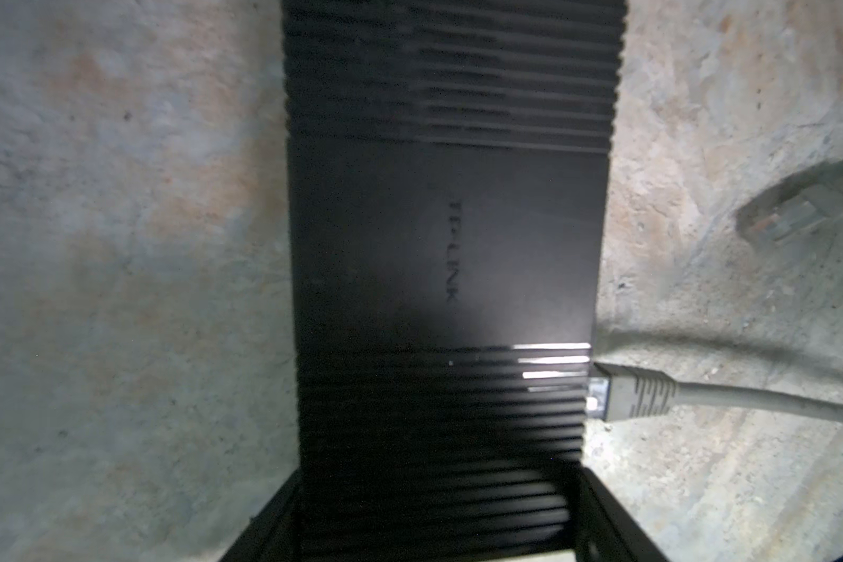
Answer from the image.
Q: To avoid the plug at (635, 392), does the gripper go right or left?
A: Left
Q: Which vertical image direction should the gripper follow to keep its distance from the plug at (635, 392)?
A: Down
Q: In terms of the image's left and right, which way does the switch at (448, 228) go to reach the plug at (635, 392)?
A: Right
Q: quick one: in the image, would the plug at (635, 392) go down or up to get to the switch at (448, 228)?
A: Up
